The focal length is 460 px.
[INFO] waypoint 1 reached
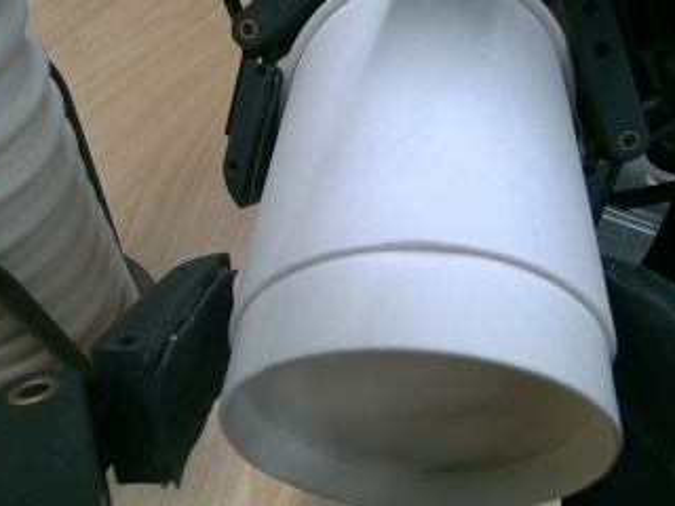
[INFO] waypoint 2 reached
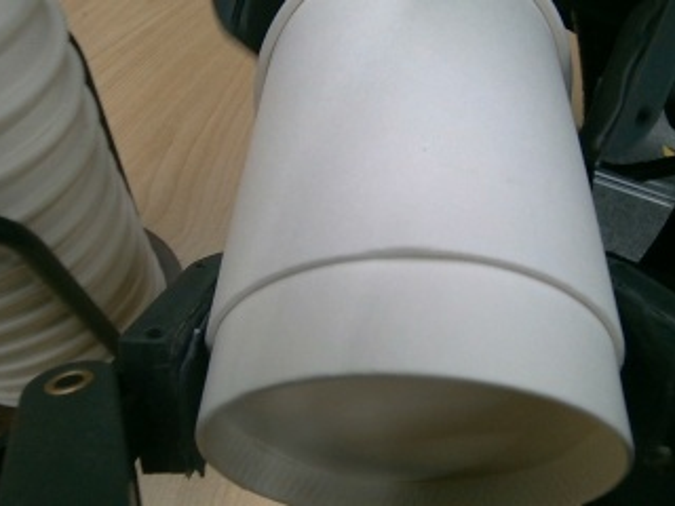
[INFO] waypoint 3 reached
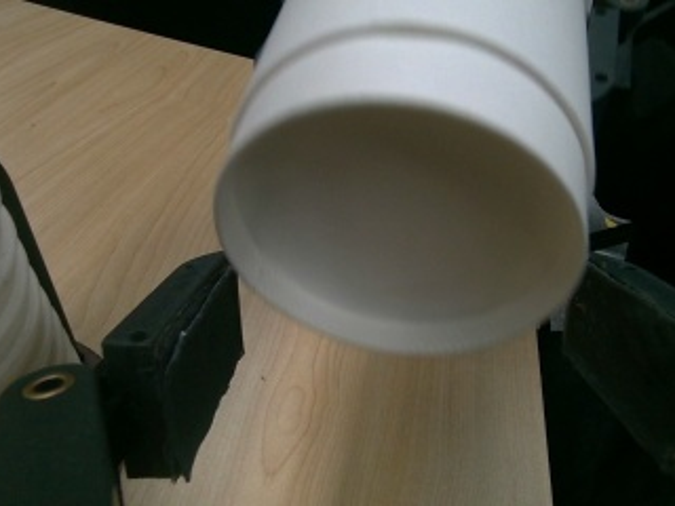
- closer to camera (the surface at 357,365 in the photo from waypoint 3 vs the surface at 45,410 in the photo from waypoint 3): the surface at 45,410 in the photo from waypoint 3
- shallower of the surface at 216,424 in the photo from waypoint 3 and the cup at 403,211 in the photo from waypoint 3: the cup at 403,211 in the photo from waypoint 3
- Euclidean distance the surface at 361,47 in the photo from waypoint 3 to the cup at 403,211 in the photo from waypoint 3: 2.6 cm
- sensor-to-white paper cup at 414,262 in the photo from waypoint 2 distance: 5.2 cm
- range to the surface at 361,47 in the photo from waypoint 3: 6.5 cm
